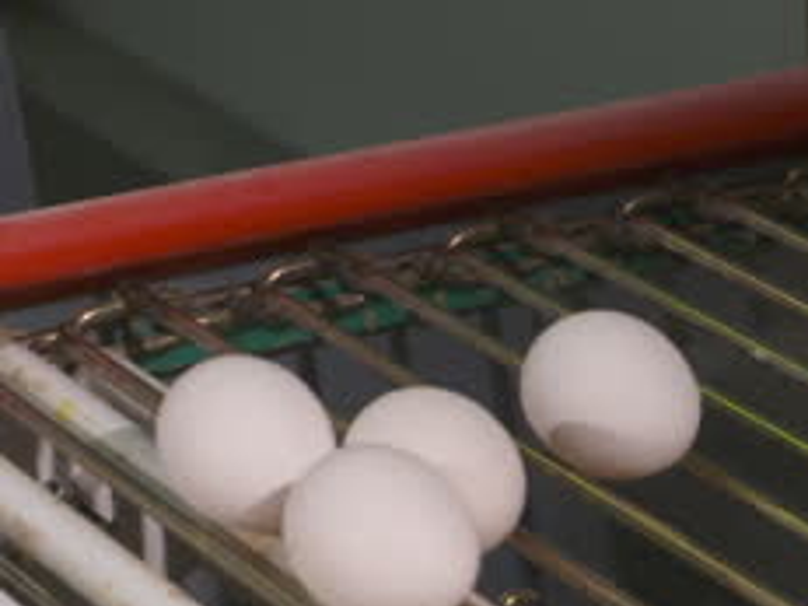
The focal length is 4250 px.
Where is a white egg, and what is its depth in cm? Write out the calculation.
Position in the image: (379, 541)
Edge pixels: (299, 485), (463, 597)
Size in pixels = √((463 - 299)² + (597 - 485)²) = 199 px
Physical size ≈ 5.2 cm
Depth = focal length · physical size / size in pixels = 4250 · 5.2 / 199 = 111.1 cm
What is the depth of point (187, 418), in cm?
116.4
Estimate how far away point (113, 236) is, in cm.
128.0
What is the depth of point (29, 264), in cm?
126.8
